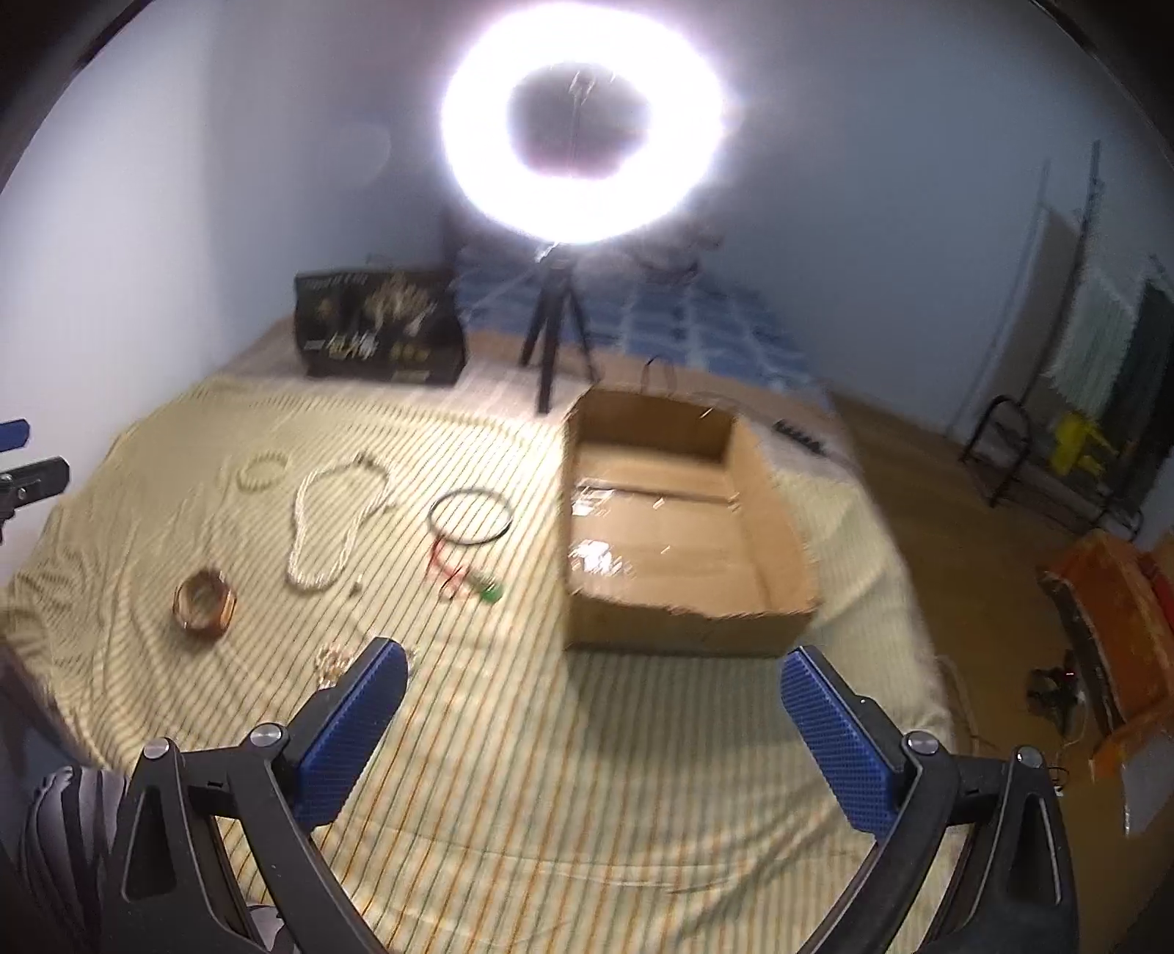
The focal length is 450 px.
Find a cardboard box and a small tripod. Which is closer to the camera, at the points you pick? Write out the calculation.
Cardboard box: at (682, 551), depth ≈ 36.2 cm
Small tripod: at (556, 293), depth ≈ 47.2 cm
Compare the depths: 36.2 < 47.2
Closer to the camera: cardboard box
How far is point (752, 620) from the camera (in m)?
0.250
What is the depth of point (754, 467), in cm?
39.8
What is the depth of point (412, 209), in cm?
90.2
